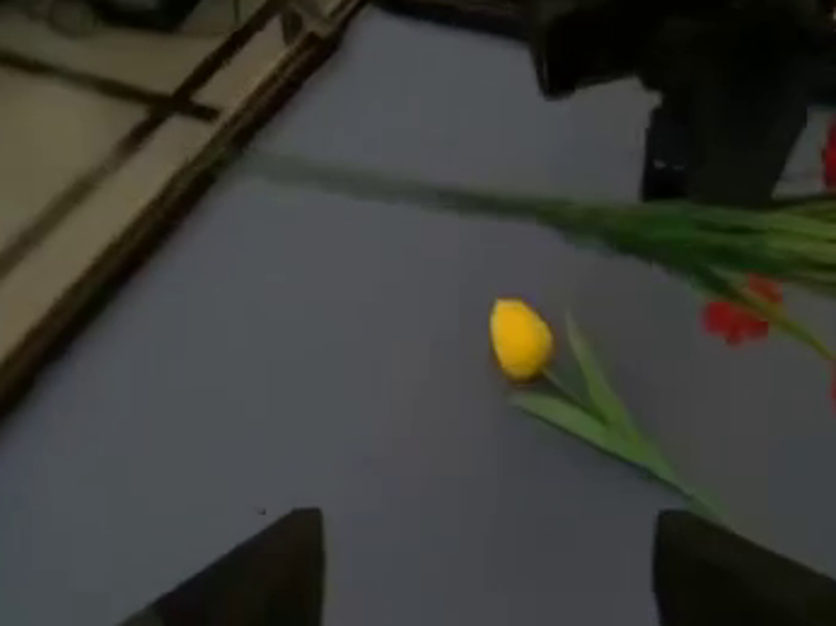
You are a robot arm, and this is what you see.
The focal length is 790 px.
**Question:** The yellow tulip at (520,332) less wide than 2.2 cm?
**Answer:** Nope

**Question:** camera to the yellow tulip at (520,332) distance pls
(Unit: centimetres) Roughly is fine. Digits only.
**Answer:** 47

